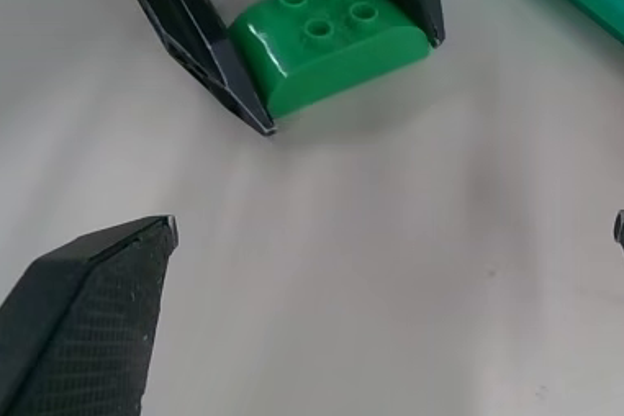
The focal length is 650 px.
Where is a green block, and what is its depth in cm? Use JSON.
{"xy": [318, 40], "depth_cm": 19.4}
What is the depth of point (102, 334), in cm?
7.4
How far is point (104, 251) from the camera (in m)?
0.08
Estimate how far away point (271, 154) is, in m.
0.20
